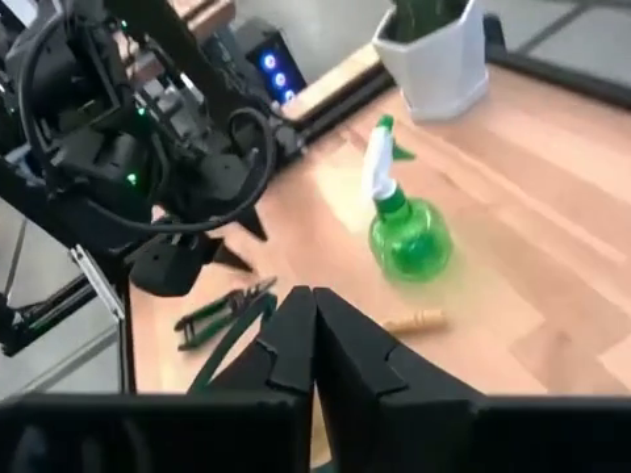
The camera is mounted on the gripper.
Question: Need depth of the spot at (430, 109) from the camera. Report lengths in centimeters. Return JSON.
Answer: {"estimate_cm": 64.3}

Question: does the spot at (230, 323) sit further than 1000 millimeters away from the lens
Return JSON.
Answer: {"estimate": false}

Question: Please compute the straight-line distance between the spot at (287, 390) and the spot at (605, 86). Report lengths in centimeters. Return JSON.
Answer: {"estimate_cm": 62.9}

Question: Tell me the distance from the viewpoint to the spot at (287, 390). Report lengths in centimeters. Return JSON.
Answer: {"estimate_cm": 5.8}

